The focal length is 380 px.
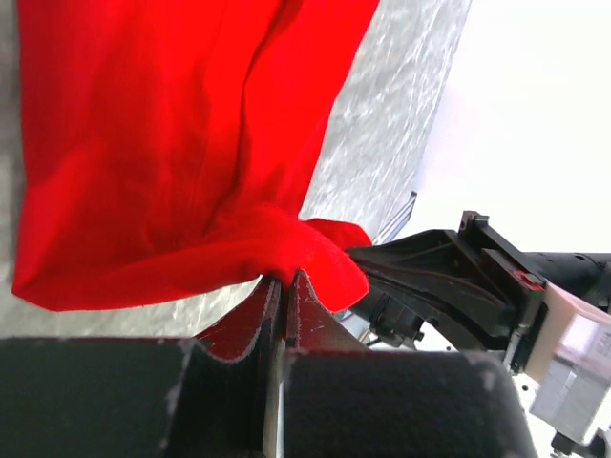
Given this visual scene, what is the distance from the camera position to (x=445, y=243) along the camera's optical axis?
275 millimetres

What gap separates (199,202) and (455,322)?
0.180 m

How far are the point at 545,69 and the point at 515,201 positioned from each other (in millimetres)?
233

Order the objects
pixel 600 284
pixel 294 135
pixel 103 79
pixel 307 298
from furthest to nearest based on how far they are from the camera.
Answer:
pixel 294 135 → pixel 600 284 → pixel 103 79 → pixel 307 298

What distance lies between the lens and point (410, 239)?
11.22 inches

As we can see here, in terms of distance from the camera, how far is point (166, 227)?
226 millimetres

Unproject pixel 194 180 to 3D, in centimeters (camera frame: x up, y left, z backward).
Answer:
(3.1, 6.8, -22.9)

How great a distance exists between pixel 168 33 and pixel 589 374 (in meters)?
0.238

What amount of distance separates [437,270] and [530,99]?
48.1cm

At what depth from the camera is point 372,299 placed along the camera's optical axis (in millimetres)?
606

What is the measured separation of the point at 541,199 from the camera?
2.157ft

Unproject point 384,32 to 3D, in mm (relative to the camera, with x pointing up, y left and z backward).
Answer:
(195, -78, -363)

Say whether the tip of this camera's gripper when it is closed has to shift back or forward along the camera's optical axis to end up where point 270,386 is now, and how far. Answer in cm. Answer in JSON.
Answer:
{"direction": "back", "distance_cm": 10.2}

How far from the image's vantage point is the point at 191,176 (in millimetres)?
226

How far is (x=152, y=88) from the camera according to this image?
176 mm

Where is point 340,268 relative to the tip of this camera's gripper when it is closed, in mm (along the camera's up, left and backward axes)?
(0, -23, -33)

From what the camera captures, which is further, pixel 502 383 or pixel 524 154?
pixel 524 154

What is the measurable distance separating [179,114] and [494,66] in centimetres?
57.5

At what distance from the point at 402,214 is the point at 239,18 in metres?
0.638

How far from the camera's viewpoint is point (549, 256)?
0.247 m

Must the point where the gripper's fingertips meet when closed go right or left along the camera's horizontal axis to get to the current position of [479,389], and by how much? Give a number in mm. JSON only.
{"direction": "right", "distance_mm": 21}

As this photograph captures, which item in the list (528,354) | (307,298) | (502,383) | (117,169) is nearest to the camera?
(502,383)

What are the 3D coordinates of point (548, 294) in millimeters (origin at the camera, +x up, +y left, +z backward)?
(-34, -132, -199)

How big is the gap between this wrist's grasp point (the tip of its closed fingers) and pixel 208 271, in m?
0.040

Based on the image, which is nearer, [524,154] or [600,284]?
[600,284]

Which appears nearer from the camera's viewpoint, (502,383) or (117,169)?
(502,383)

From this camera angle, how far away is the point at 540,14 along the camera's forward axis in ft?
1.729
